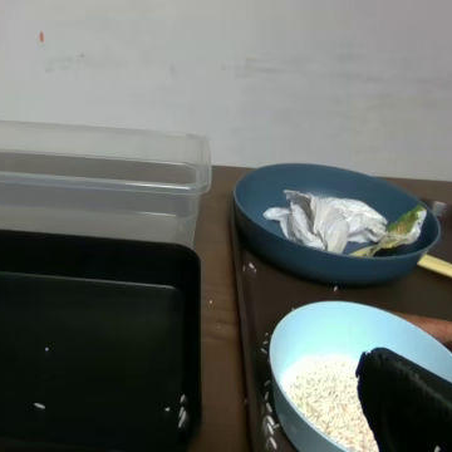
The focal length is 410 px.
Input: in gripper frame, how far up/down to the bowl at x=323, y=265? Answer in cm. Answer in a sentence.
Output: The gripper's vertical error to the bowl at x=323, y=265, expressed in its own frame, is 11.5 cm down.
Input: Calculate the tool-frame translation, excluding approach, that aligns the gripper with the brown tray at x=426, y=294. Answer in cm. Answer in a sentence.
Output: The sideways and vertical offset from the gripper's axis to the brown tray at x=426, y=294 is 23.6 cm right and 14.7 cm down.
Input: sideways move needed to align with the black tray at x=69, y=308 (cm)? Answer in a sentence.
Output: Centering the tool tip on the black tray at x=69, y=308 calls for a sideways translation of 8.1 cm left.
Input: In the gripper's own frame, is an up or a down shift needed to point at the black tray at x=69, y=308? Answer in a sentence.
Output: In gripper coordinates, pointing straight at the black tray at x=69, y=308 requires the gripper to move down.
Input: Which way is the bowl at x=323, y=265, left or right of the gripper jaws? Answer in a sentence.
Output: In the photo, the bowl at x=323, y=265 is found to the right of the gripper.
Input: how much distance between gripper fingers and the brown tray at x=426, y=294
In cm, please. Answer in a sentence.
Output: Distance from the claw tips to the brown tray at x=426, y=294 is estimated at 36.5 cm.
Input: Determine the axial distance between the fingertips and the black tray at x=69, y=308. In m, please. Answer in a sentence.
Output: The fingertips would draw level with the black tray at x=69, y=308 after a forward move of 0.201 m.
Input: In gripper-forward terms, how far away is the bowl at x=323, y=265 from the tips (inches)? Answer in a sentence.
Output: Along the tool axis, the bowl at x=323, y=265 sits beyond the tool tip by 9.2 in.
